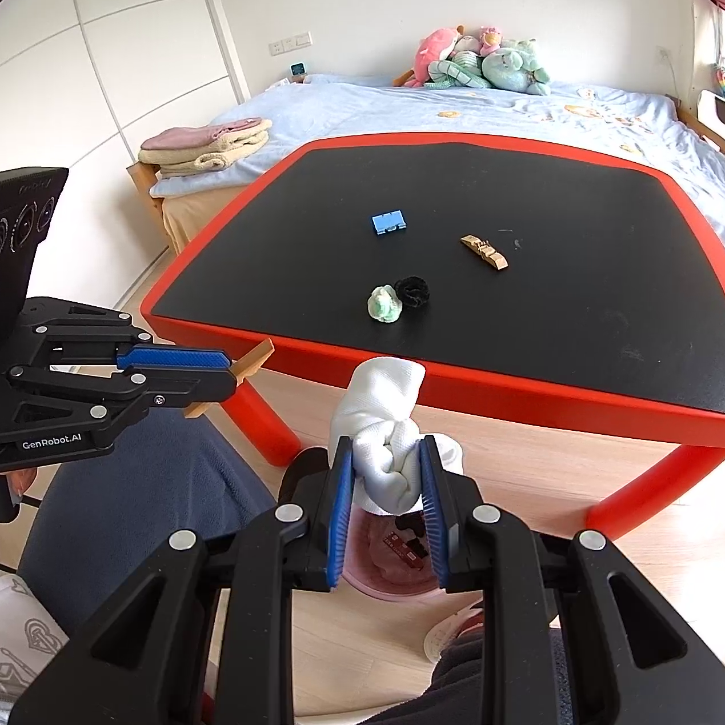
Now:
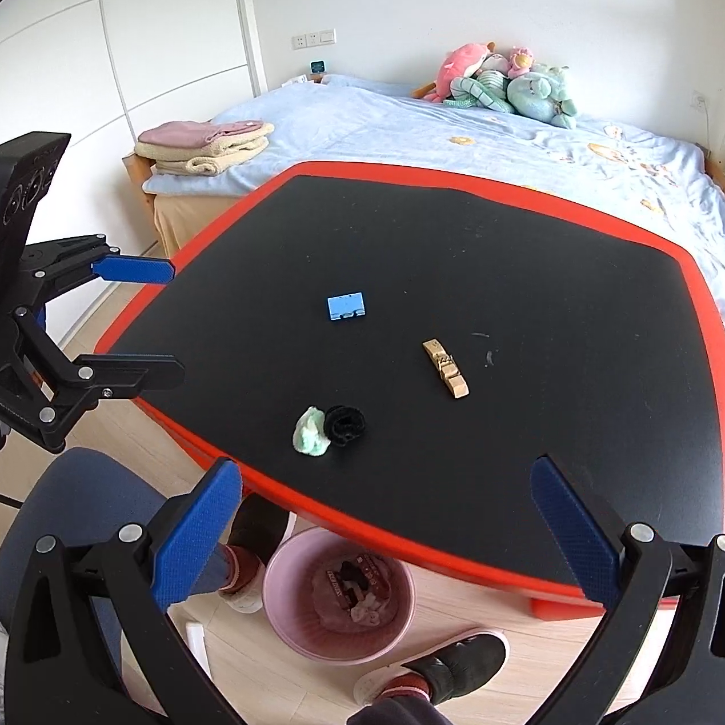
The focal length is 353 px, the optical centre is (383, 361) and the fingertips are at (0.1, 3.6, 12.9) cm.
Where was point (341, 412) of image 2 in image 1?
[408, 281]
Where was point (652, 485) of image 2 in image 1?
[679, 330]
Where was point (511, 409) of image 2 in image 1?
[546, 275]
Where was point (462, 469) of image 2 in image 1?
[519, 317]
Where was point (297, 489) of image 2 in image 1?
[378, 351]
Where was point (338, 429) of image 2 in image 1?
[409, 293]
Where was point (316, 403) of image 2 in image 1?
[381, 284]
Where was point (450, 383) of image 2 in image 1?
[491, 259]
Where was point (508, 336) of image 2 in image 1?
[529, 230]
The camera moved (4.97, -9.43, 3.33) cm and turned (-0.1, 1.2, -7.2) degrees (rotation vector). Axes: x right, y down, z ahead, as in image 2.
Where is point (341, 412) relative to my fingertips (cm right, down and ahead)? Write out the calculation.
In image 1: (408, 281)
Lens distortion: small
Without the rotation = (408, 281) rotated by (0.1, -1.2, 7.2) degrees = (410, 284)
Parallax in y = 284 - 412 = -128 px
Pixels from centre = 284 - 361 = -77 px
Depth = (focal length · move down - pixels from centre · move ahead) / parallax = (353 · (-9.43) - (-77) · 3.33) / (-128) = (-3328.79 - (-256.41)) / (-128) = -3072.38 / (-128) = 24.0 cm
Right of the camera = (x - centre x) · depth / focal length = (341 - 383) · 24.0 / 353 = -2.9 cm
Down from the camera = (y - centre y) · depth / focal length = (412 - 361) · 24.0 / 353 = 3.5 cm
From the fingertips = (right, down, depth) - fingertips = (-2.9, 3.5, 24.0) - (0.1, 3.6, 12.9) = (-3.0, -0.1, 11.1) cm
Between the fingers? no
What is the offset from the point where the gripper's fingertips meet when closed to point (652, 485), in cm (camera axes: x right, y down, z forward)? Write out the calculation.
In image 1: (679, 330)
Lens distortion: too large to triangulate
Depth ≈ 19.6 cm
Right of the camera ≈ 20.4 cm
Down from the camera ≈ 9.4 cm
From the fingertips = (right, down, depth) - fingertips = (20.4, 9.4, 19.6) - (0.1, 3.6, 12.9) = (20.3, 5.8, 6.7) cm
Between the fingers? no
